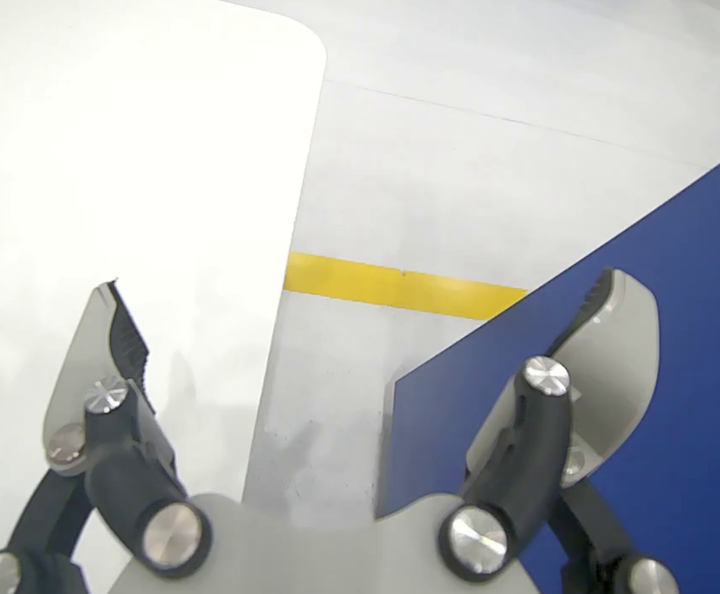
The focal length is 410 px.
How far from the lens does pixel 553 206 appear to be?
3.859 feet

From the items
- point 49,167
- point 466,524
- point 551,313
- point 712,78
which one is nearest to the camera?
point 466,524

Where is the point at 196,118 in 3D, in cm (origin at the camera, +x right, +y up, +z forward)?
(-11.3, 12.2, 26.3)

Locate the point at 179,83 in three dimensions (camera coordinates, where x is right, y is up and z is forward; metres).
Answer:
(-0.131, 0.154, 0.273)

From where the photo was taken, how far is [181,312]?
210 millimetres

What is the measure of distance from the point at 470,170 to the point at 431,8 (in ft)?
2.678

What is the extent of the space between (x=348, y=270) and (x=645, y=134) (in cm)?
127.9

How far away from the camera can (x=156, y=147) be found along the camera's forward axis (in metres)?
0.247

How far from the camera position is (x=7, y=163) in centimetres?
21.9

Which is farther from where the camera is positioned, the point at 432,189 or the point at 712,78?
the point at 712,78

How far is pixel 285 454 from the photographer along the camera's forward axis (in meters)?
0.807

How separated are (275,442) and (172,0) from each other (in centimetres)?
73.3

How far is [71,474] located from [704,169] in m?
1.931

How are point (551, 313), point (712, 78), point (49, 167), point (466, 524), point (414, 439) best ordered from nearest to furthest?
1. point (466, 524)
2. point (49, 167)
3. point (551, 313)
4. point (414, 439)
5. point (712, 78)

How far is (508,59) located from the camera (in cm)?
143.4

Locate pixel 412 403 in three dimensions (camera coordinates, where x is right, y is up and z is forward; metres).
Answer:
(0.088, -0.184, 0.735)

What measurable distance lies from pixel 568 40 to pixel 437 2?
57.6cm

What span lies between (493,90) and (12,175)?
1452 millimetres

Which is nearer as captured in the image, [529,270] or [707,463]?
[707,463]

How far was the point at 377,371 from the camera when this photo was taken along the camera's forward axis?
90.8cm

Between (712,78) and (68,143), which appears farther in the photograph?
(712,78)

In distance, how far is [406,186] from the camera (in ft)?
3.572

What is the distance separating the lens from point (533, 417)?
0.260ft
